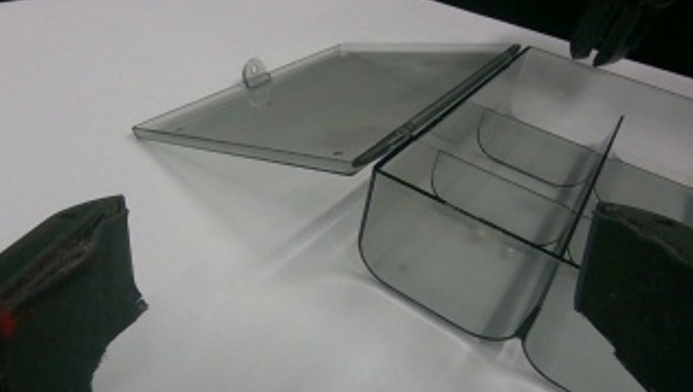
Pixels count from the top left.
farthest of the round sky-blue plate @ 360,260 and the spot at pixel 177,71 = Not in the image
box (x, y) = 507,190
